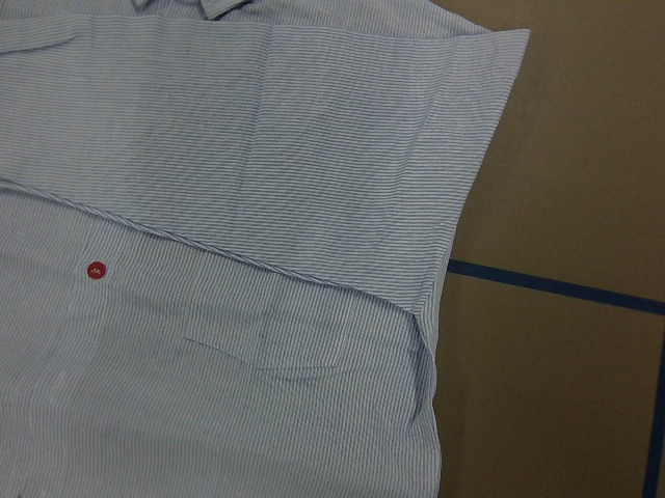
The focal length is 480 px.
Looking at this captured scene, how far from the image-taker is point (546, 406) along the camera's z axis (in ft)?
1.135

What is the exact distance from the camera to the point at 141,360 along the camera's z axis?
1.118 ft

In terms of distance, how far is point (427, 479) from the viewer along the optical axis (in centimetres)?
32.5

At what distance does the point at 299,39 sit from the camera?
1.222ft

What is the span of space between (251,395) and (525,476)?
0.202 metres

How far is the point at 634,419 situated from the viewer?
1.134 feet

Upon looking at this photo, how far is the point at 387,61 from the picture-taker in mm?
372

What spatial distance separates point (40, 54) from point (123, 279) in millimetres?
190

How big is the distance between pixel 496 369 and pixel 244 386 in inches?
7.13

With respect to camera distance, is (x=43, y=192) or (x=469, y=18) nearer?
(x=43, y=192)

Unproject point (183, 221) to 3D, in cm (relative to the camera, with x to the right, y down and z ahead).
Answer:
(-11.1, -1.9, 35.3)

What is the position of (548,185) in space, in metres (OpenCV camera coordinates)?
(0.163, -0.048, 0.366)

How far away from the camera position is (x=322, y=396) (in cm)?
33.8

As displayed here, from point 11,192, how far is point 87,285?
0.092 meters

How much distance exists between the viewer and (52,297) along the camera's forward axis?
344mm

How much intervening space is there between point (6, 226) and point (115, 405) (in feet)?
0.503

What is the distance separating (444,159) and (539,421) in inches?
7.95

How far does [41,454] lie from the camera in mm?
330

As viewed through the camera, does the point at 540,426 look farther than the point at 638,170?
No

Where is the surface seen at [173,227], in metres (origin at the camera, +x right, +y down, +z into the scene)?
(-0.118, -0.015, 0.353)

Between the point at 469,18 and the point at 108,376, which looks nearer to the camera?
the point at 108,376
